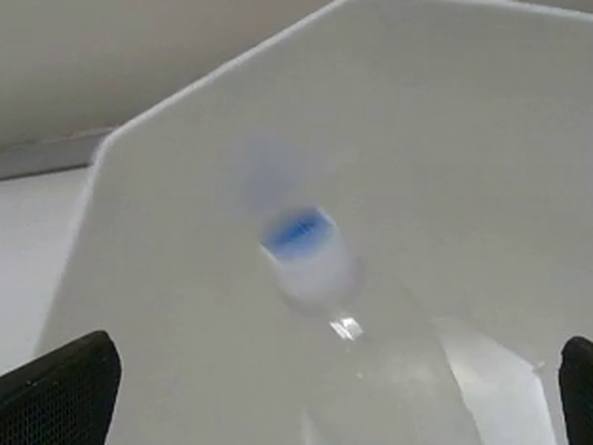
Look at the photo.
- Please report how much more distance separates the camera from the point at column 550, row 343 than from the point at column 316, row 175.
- 0.124 m
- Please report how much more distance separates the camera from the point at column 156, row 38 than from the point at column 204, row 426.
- 0.179 m
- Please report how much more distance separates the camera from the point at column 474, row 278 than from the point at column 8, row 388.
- 0.260 m
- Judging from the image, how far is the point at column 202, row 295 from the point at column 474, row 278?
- 0.161 m
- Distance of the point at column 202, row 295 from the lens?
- 0.270 m
